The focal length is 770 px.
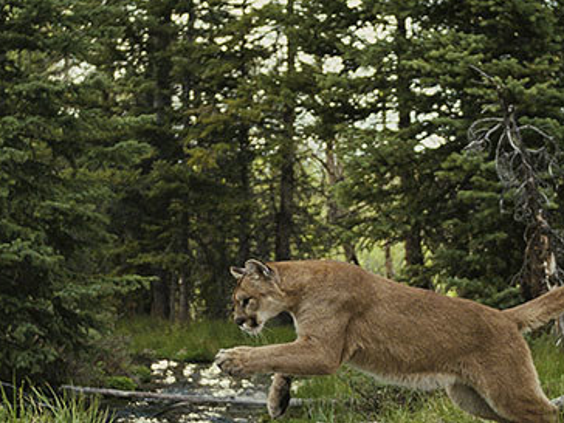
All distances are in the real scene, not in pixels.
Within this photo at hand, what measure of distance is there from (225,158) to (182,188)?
144 centimetres

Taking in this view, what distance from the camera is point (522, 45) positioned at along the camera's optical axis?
41.7 ft

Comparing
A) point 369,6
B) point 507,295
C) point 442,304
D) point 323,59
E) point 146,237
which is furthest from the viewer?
point 146,237

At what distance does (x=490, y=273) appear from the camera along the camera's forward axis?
501 inches

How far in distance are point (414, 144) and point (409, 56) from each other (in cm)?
156

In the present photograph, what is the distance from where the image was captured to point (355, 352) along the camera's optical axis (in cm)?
689

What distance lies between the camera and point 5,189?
11033mm

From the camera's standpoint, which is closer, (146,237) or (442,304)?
(442,304)

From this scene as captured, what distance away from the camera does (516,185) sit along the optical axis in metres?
10.6

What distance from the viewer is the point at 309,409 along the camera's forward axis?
35.0 ft

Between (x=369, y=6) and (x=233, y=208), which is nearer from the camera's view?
(x=369, y=6)

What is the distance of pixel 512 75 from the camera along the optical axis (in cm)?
1224

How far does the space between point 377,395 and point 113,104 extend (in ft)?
49.7

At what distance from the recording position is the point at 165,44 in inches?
896

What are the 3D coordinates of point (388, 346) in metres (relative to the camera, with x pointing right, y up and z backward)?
(0.96, -1.22, -6.82)

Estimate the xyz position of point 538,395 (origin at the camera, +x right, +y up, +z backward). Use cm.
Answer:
(234, -168, -680)

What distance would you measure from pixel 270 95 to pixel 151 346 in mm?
6543

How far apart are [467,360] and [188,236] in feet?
51.2

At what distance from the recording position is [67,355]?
42.7 ft

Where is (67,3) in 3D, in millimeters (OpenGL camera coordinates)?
(-3145, 3026, -11869)

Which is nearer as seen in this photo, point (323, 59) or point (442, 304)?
point (442, 304)

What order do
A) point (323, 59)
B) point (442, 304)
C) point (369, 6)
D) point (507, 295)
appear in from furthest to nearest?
point (323, 59), point (369, 6), point (507, 295), point (442, 304)

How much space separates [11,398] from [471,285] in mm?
7180
